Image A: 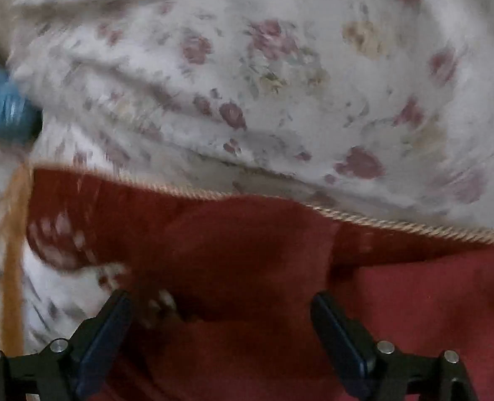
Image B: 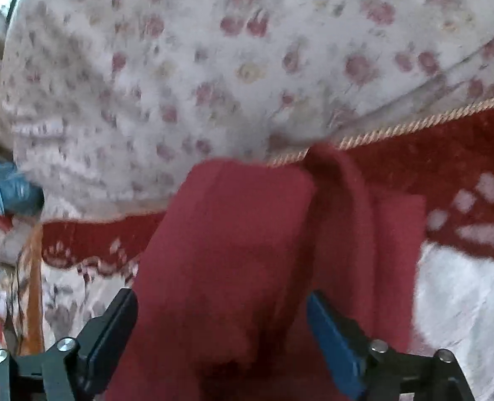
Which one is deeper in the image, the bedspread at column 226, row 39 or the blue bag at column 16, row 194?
The blue bag.
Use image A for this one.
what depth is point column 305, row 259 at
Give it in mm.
167 mm.
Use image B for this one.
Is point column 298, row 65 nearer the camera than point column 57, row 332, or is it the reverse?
Point column 298, row 65.
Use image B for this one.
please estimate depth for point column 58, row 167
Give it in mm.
503 mm.
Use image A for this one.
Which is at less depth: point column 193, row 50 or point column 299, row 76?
Point column 299, row 76.
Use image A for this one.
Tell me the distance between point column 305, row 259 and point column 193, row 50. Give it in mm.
173 mm.
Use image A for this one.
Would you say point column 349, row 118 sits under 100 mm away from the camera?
No.
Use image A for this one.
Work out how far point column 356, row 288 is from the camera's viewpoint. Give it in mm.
137 mm.
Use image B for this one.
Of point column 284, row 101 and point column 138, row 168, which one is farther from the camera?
Point column 138, row 168.
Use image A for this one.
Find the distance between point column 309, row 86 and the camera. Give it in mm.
144 mm.
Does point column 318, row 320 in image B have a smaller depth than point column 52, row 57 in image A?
Yes.
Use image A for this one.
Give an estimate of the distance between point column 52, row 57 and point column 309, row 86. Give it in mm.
372 mm.
